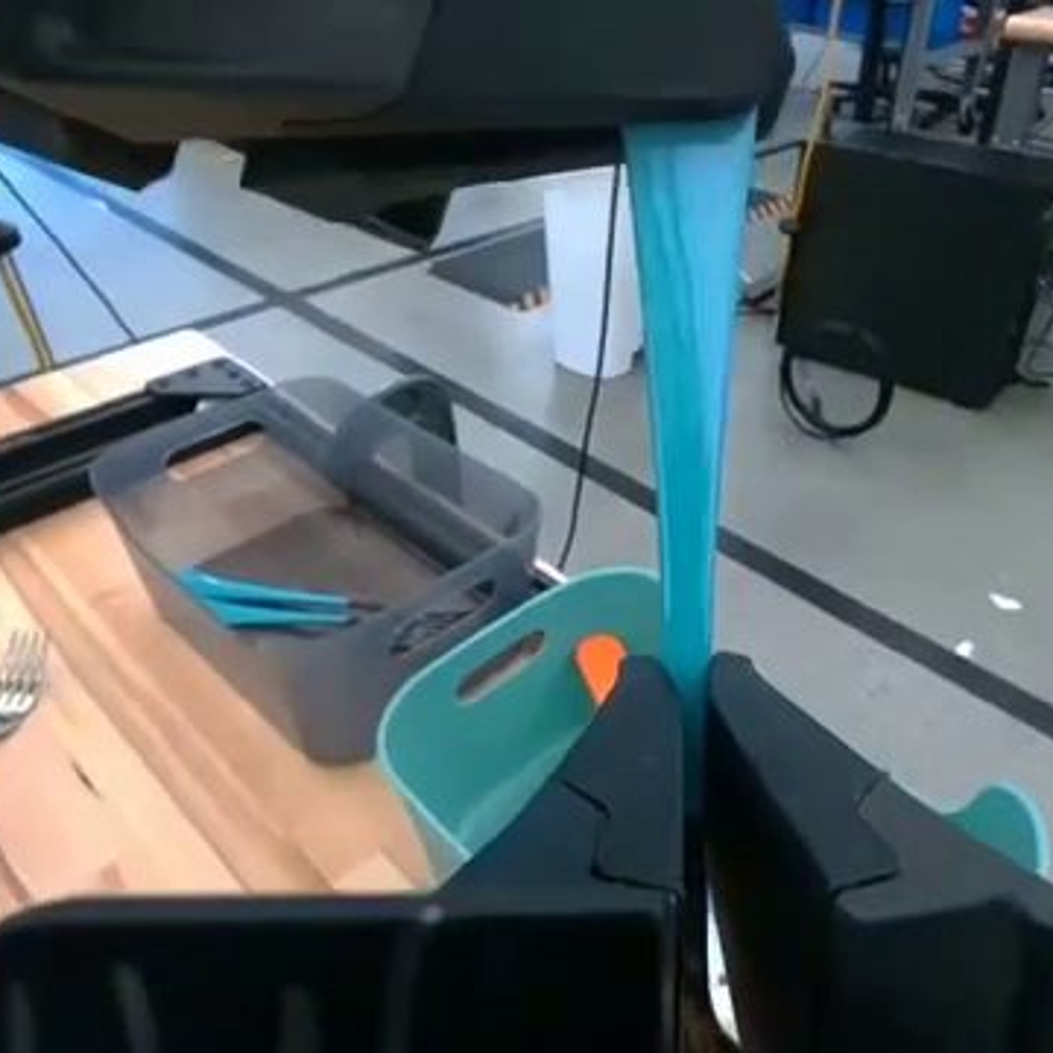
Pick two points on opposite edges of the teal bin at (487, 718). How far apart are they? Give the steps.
Actual span ≈ 13.2 cm
Opposite edges: (407, 803), (639, 571)
Span in the image = √((639 - 407)² + (803 - 571)²) = 328 px
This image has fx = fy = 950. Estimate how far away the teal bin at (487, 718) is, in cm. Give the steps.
Distance = focal length × actual span / span in the image = 950 × 13.2 / 328 = 38.2 cm
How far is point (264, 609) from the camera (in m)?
0.483
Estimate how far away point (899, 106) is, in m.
3.128
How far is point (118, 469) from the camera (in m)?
0.477
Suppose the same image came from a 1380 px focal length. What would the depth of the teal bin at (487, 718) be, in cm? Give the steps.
Distance = focal length × actual span / span in the image = 1380 × 13.2 / 328 = 55.5 cm
